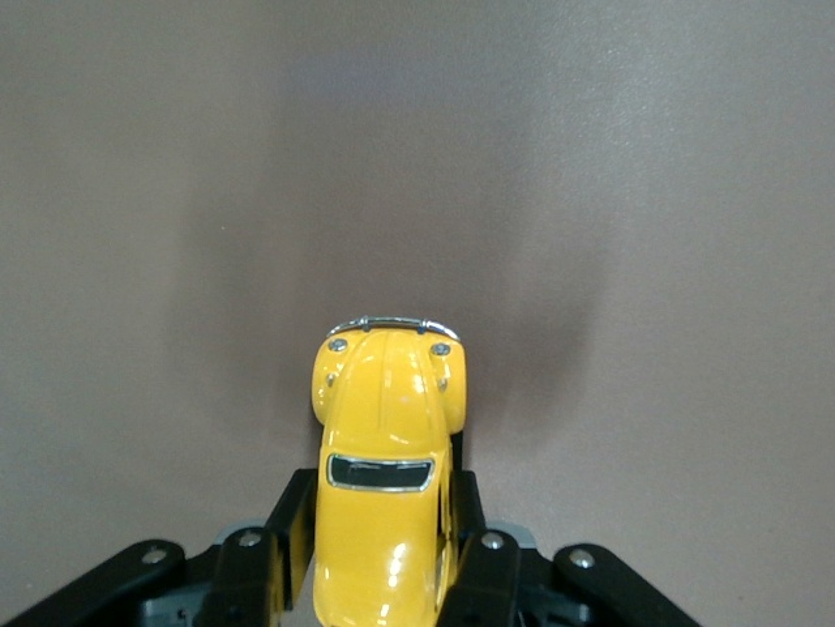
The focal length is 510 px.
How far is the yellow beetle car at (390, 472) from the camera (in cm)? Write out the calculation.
Physical size ≈ 3.6 cm
Edge pixels: (318, 472), (450, 472)
Size in the image = 450 - 318 = 132 px
Depth = focal length · physical size / size in the image = 510 · 3.6 / 132 = 13.9 cm
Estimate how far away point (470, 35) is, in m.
0.162
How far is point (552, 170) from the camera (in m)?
0.163
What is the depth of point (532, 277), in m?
0.166
